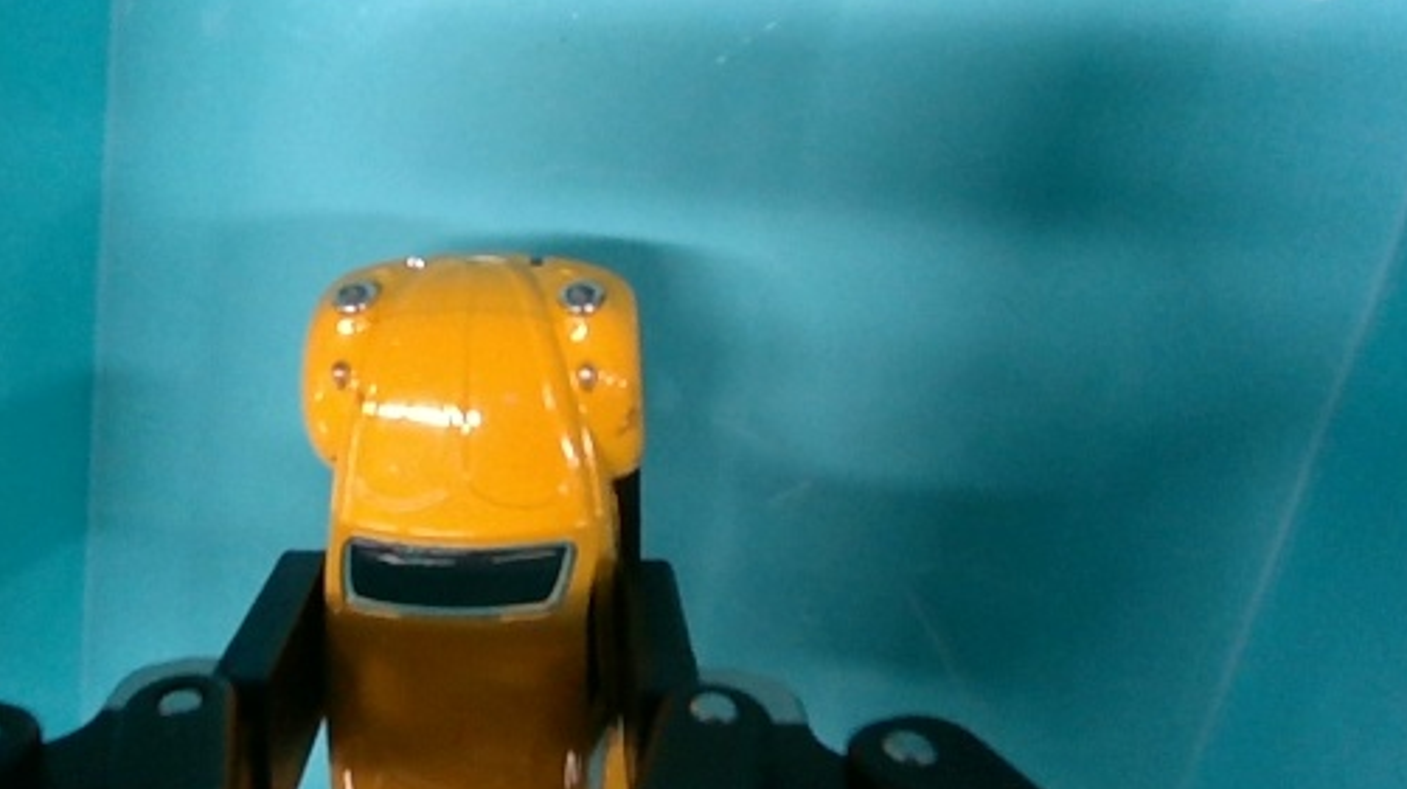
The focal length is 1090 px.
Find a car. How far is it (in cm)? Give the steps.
Position in the image: (467, 380)
Edges: (324, 581), (613, 581)
Apparent span = 613 - 324 = 289 px
Physical span: about 3.6 cm
Distance from the camera = focal length * physical span / apparent span = 1090 * 3.6 / 289 = 13.6 cm
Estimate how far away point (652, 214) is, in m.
0.191
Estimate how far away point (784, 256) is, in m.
0.189
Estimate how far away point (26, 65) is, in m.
0.178
